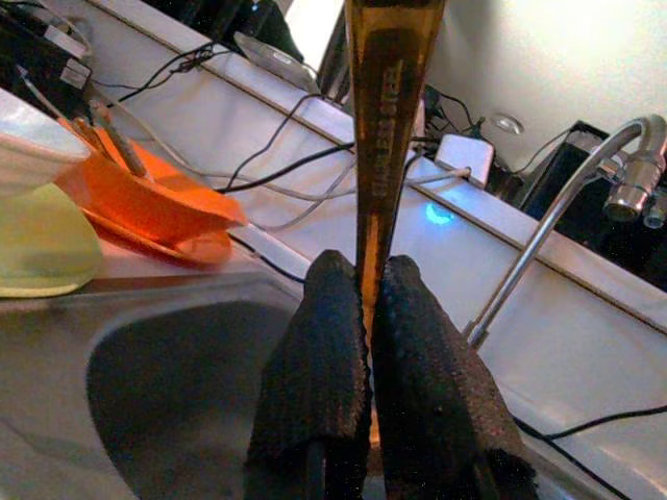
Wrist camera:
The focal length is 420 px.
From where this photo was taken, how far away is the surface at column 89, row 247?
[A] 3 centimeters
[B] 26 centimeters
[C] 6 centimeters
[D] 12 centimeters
[B]
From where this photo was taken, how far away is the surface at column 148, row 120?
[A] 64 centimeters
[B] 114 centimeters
[A]
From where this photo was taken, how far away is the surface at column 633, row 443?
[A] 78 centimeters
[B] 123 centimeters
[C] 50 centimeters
[C]
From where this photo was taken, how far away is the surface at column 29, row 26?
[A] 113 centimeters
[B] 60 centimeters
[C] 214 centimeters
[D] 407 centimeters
[B]
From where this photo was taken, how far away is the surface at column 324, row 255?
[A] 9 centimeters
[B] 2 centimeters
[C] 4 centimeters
[A]
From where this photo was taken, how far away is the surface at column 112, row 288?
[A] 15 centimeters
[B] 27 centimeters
[B]
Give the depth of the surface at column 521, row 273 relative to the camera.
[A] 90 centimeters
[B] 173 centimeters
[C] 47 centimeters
[C]
